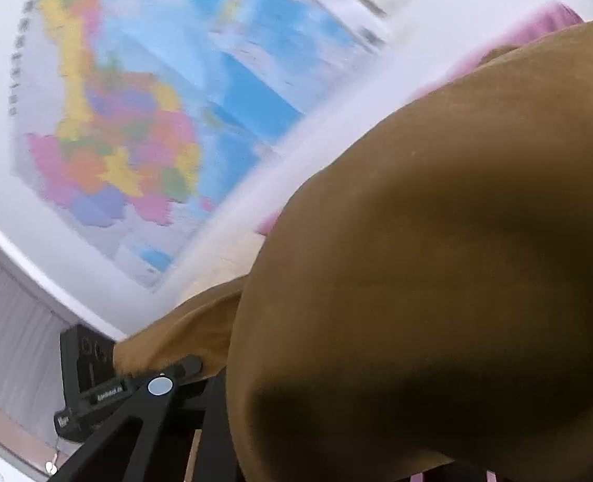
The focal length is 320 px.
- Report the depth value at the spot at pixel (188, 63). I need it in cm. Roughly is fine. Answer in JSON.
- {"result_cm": 45}
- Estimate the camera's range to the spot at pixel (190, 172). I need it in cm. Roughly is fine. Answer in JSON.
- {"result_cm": 61}
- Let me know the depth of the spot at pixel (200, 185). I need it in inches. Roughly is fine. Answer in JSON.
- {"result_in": 25}
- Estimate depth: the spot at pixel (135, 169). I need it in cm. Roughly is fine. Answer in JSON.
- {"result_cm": 64}
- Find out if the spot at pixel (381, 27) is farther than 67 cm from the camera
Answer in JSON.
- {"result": false}
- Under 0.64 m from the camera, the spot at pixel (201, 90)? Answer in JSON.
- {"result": true}
